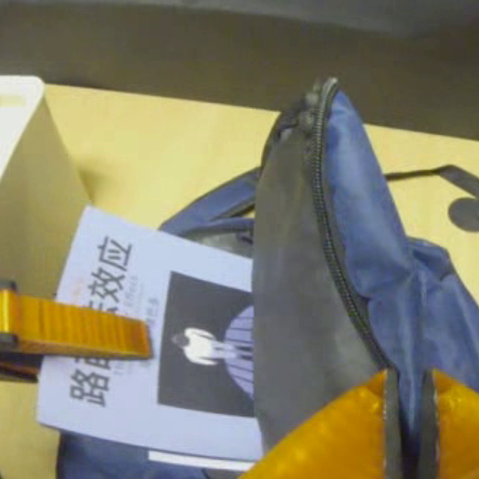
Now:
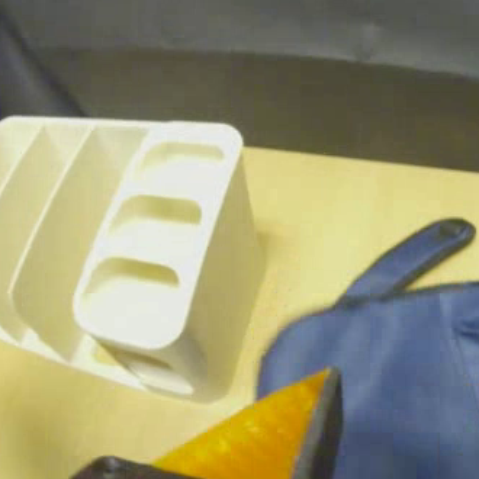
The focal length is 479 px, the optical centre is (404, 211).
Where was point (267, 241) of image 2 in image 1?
[96, 181]
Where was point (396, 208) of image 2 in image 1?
[229, 149]
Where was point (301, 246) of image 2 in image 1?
[128, 185]
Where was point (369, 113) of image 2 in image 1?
[207, 59]
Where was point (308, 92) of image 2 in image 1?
[152, 39]
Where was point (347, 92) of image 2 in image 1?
[184, 38]
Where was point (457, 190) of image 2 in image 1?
hidden
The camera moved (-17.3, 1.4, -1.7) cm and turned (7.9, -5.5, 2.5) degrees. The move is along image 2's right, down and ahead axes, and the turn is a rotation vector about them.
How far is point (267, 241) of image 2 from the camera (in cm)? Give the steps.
Same point in image 1: (96, 181)
Lens distortion: too large to triangulate
Depth ≈ 58.5 cm
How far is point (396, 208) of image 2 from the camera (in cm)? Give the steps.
Same point in image 1: (229, 149)
Lens distortion: too large to triangulate
Depth ≈ 64.1 cm
